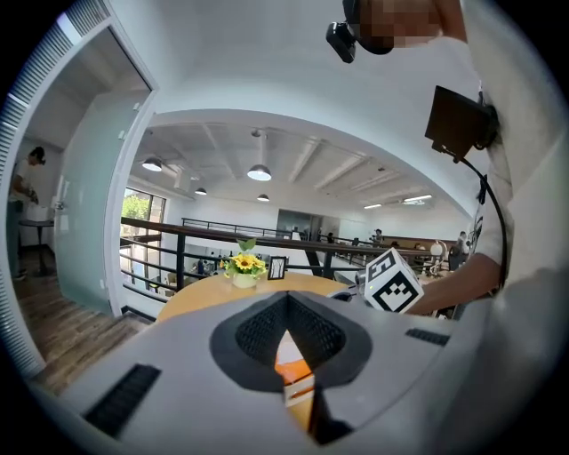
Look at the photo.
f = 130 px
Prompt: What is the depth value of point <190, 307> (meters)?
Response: 0.369 m

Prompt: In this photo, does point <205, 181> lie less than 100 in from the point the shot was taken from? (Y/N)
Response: N

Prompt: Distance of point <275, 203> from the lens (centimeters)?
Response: 564.3 cm

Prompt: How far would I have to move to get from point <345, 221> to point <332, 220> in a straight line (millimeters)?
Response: 622 mm

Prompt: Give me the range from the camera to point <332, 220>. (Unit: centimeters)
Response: 612.4 cm

